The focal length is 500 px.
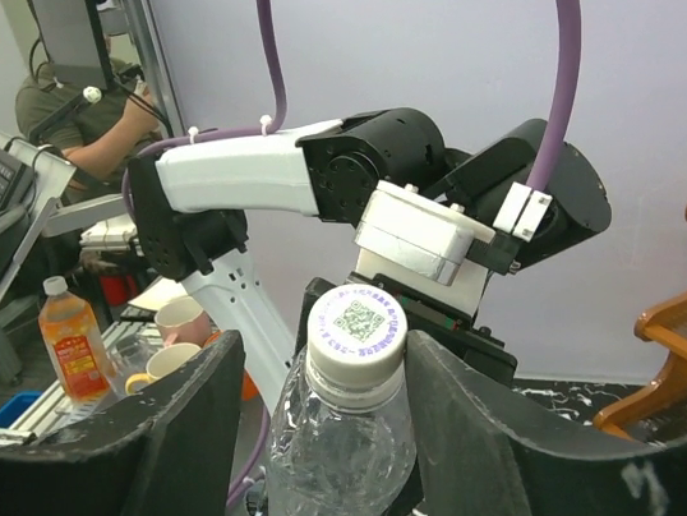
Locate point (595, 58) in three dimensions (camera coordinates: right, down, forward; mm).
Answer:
(291, -231, 591)

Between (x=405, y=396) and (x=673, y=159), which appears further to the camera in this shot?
(x=673, y=159)

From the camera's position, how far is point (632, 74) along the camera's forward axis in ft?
1.93

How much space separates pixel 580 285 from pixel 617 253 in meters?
0.07

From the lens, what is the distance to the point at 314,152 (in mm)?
314

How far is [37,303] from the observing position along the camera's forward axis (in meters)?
2.50

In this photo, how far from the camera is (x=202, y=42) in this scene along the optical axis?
67.8 centimetres

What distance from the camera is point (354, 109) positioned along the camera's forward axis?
0.68 metres

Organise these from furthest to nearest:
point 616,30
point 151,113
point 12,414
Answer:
point 12,414, point 151,113, point 616,30

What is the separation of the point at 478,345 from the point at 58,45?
28.14 inches

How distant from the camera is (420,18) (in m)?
0.61

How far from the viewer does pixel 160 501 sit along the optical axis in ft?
0.24

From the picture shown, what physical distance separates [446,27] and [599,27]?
0.556 feet

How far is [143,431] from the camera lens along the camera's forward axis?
0.07 meters

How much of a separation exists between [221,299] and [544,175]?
358 millimetres

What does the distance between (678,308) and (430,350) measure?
585 millimetres

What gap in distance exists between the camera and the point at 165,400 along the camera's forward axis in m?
0.09

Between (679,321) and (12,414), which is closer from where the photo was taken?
(679,321)

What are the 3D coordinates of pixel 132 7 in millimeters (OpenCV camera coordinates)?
(-278, -330, 652)

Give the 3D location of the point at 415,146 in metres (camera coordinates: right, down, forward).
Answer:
(0.044, -0.069, 0.312)

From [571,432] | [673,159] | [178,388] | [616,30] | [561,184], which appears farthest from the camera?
[673,159]

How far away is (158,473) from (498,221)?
15.3 centimetres
